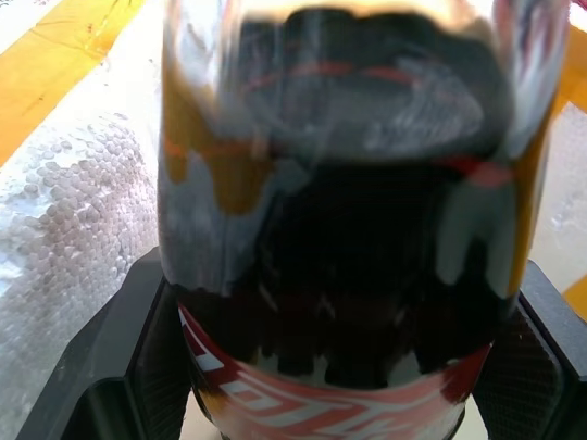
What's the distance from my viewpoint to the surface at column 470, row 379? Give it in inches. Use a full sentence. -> In camera coordinates, the surface at column 470, row 379 has a depth of 2.6in.
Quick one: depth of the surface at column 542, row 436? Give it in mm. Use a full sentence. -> The surface at column 542, row 436 is at a depth of 64mm.
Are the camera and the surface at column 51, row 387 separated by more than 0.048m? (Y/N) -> Y
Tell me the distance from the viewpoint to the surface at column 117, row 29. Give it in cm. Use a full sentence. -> The camera is separated from the surface at column 117, row 29 by 12.3cm.
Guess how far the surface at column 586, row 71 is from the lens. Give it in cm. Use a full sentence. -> The z-distance from the camera to the surface at column 586, row 71 is 12.8cm.
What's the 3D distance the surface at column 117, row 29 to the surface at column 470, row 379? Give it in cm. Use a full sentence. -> Measured point to point, the surface at column 117, row 29 and the surface at column 470, row 379 are 12.5cm apart.
